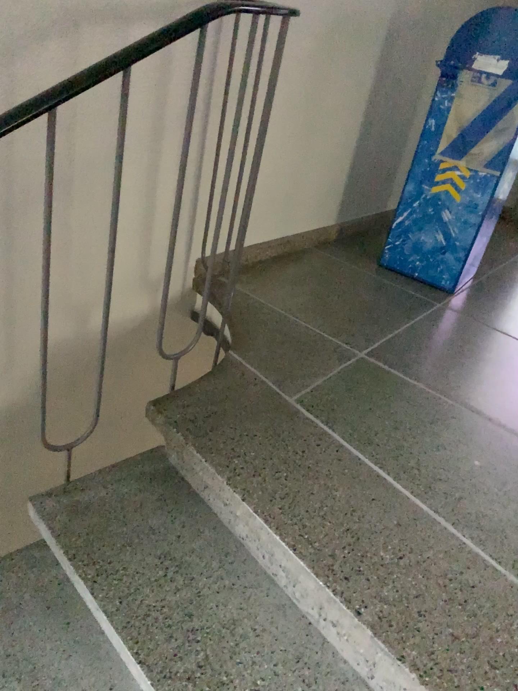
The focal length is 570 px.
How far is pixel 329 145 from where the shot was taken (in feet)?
8.18

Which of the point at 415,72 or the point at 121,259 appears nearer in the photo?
the point at 121,259

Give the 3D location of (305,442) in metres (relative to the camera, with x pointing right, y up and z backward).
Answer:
(0.12, -0.26, -1.44)

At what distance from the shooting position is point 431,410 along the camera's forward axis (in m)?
1.69

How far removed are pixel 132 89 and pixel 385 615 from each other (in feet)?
4.80

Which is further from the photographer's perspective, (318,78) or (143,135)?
(318,78)

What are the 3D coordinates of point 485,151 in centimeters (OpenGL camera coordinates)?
(90, 73, -225)

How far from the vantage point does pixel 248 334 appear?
1.87 meters

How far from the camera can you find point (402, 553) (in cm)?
119

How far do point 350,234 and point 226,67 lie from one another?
149 cm

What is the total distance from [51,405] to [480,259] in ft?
6.93

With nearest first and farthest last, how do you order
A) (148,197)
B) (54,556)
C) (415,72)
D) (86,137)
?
1. (54,556)
2. (86,137)
3. (148,197)
4. (415,72)

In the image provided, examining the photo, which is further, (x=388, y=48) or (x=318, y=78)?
(x=388, y=48)

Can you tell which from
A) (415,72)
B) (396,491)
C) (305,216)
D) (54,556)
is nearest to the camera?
(54,556)

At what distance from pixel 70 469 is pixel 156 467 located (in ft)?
2.45

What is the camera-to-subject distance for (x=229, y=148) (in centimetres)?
138

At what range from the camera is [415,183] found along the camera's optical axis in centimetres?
246

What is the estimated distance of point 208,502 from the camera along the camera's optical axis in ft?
4.60

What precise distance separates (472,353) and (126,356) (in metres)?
1.25

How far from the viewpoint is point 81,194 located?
5.32ft

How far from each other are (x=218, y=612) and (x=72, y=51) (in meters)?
1.33

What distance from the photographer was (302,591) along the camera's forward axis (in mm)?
1167

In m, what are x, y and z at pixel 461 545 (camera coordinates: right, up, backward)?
(0.44, -0.45, -1.24)
